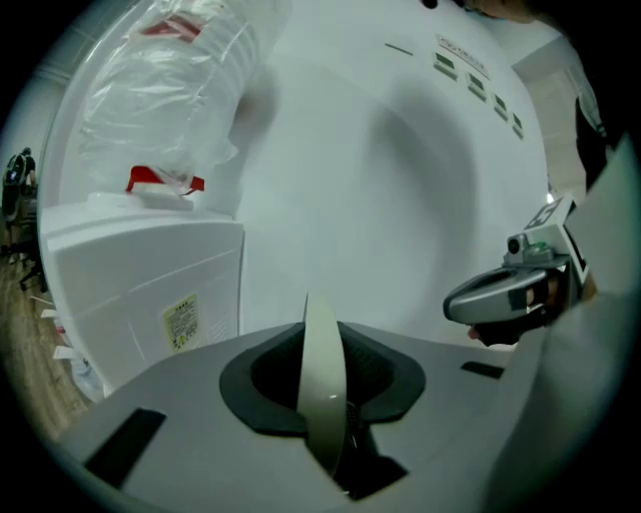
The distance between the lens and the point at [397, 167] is 9.9in.
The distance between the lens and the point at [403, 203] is 10.4in.
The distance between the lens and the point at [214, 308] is 8.3in.
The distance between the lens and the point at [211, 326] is 8.1in.
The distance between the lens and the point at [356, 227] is 10.8in.
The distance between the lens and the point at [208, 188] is 10.0in.
